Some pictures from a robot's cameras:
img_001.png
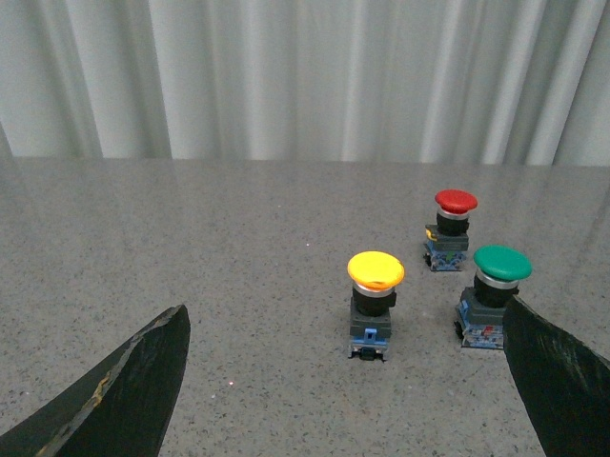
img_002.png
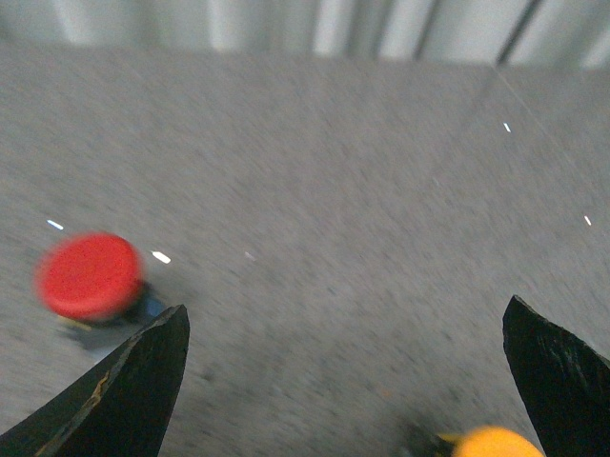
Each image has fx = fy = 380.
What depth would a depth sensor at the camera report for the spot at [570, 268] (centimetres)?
It's 28.7 cm away.
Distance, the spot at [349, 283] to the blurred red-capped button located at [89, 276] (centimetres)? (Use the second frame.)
Approximately 15.5 cm.
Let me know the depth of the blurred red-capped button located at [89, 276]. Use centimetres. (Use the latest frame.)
Roughly 14.7 cm.
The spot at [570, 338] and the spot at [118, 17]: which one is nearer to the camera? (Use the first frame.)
It's the spot at [570, 338].
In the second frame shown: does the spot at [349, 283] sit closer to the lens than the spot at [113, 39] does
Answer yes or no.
yes
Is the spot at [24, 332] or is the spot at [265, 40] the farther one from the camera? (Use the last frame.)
I'd go with the spot at [265, 40].
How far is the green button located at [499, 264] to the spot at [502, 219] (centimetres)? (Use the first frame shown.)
Around 25.5 cm, point to point.
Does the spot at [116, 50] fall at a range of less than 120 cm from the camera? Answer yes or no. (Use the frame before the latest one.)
yes
